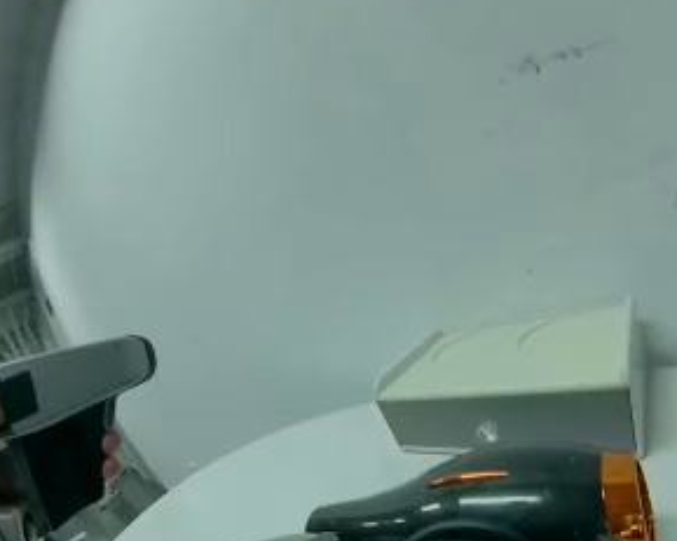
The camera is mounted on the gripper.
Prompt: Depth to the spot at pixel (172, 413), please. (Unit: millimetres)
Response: 1403 mm from the camera.

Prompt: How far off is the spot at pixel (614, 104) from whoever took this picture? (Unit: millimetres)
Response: Around 244 mm.

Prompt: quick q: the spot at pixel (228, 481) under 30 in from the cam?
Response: Yes.

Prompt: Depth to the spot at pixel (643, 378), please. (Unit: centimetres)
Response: I'd estimate 22.6 cm.

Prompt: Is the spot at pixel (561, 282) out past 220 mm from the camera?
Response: Yes.

